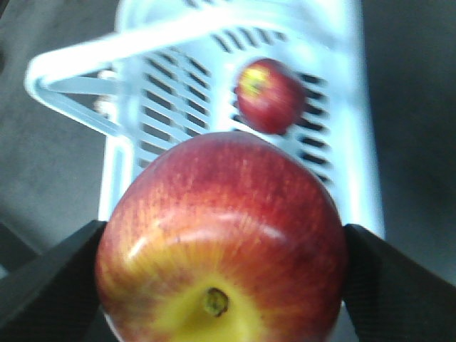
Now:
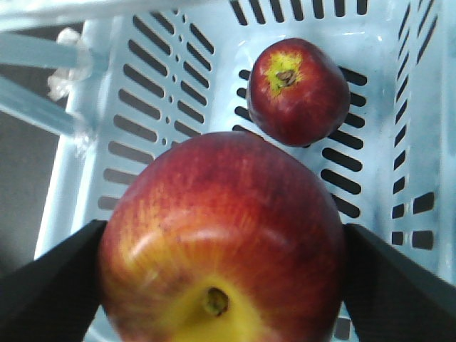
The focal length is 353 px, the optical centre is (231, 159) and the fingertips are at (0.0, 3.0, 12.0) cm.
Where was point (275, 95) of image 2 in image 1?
[253, 99]
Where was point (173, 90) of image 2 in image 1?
[181, 106]
